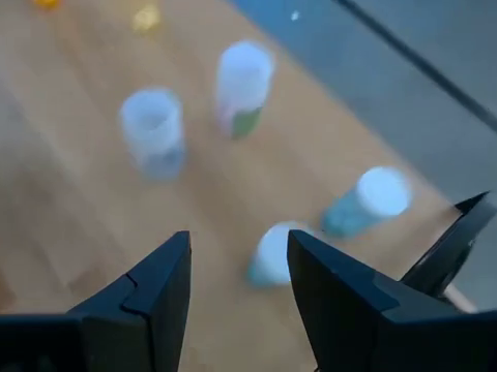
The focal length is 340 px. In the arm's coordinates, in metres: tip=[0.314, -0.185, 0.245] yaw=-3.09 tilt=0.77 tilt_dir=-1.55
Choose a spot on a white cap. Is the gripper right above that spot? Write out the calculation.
White cap: at (382, 187)
Going straight down, the gripper lands at: (224, 286)
Error right in the picture ≈ 0.076 m
Error up in the picture ≈ 0.041 m
Picture right, in the arm's axes = (cos(yaw), sin(yaw)) = (cos(-3.09), sin(-3.09)) = (-0.999, -0.052)
Picture up, in the arm's axes = (-sin(yaw), cos(yaw)) = (0.052, -0.999)
Move = error right × picture right + error up × picture up = 0.076 × (-0.999, -0.052) + 0.041 × (0.052, -0.999) = (-0.074, -0.045) m
Target = tip + move = (0.314, -0.185) + (-0.074, -0.045) = (0.240, -0.230) m
Distance to move = √((-0.074)² + (-0.045)²) = 0.087 m
Lined up (within 0.02 m)? 0.087 ≥ 0.02, so no
